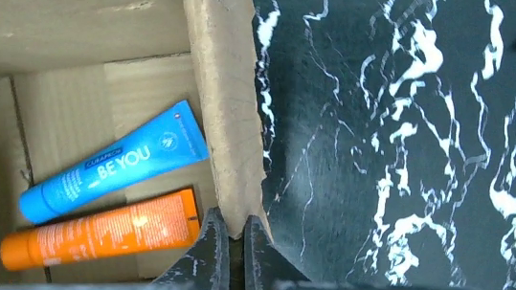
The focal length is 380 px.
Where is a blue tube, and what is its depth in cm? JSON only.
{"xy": [111, 172], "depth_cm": 27.6}
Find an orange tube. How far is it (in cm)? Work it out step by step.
Position in the image: (97, 234)
Edges: (3, 265), (197, 214)
Size in the image = √((197 − 3)² + (265 − 214)²) = 201 px
Physical size ≈ 16.2 cm
Distance = focal length × physical size ÷ size in the image = 380 × 16.2 ÷ 201 = 30.6 cm
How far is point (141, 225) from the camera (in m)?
0.28
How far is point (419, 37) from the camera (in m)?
0.29
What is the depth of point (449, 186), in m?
0.30
